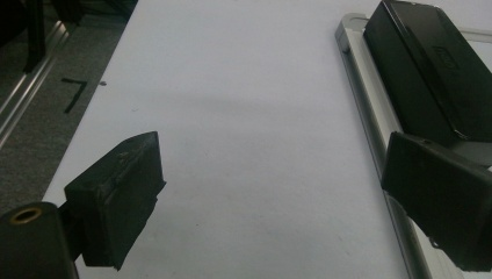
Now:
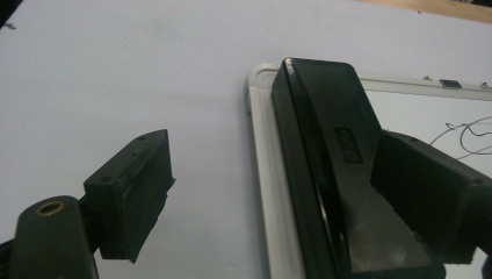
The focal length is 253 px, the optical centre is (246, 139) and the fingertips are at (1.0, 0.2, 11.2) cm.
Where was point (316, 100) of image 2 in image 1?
[414, 28]
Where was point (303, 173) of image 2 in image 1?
[410, 78]
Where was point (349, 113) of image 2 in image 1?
[442, 38]
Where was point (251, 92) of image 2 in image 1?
[347, 33]
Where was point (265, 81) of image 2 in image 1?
[356, 26]
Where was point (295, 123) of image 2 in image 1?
[398, 44]
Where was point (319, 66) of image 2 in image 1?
[413, 6]
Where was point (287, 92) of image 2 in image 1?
[388, 21]
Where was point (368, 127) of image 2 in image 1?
[460, 48]
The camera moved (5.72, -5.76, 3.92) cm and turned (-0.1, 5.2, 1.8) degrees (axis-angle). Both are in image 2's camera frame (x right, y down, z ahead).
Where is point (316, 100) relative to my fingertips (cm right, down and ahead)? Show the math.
In image 1: (414, 28)
Lens distortion: small
Corrected for the turn = (414, 28) rotated by (0.1, -5.2, -1.8) degrees = (380, 29)
Disparity in y = 29 - 100 = -71 px
Pixels from centre = 29 - 139 = -110 px
Depth = (focal length × move down - pixels from centre × move ahead) / disparity = (253 × (-5.76) - (-110) × 3.92) / (-71) = (-1457.28 - (-431.2)) / (-71) = -1026.08 / (-71) = 14.5 cm
Right of the camera = (x - centre x) × depth / focal length = (316 - 246) × 14.5 / 253 = 4.0 cm
Down from the camera = (y - centre y) × depth / focal length = (100 - 139) × 14.5 / 253 = -2.2 cm
From the fingertips = (right, down, depth) - fingertips = (4.0, -2.2, 14.5) - (1.0, 0.2, 11.2) = (3.0, -2.4, 3.3) cm
If I closed now, would that point be between the fingertips? no
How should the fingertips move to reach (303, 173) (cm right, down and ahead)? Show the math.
In image 1: (410, 78)
Lens distortion: small
Corrected for the turn = (410, 78) rotated by (0.1, -5.2, -1.8) degrees = (377, 76)
Disparity in y = 76 - 173 = -97 px
Pixels from centre = 76 - 139 = -63 px
Depth = (focal length × move down - pixels from centre × move ahead) / disparity = (253 × (-5.76) - (-63) × 3.92) / (-97) = (-1457.28 - (-246.96)) / (-97) = -1210.32 / (-97) = 12.5 cm
Right of the camera = (x - centre x) × depth / focal length = (303 - 246) × 12.5 / 253 = 2.8 cm
Down from the camera = (y - centre y) × depth / focal length = (173 - 139) × 12.5 / 253 = 1.7 cm
From the fingertips = (right, down, depth) - fingertips = (2.8, 1.7, 12.5) - (1.0, 0.2, 11.2) = (1.8, 1.5, 1.3) cm
If I closed now, would that point be between the fingertips? no
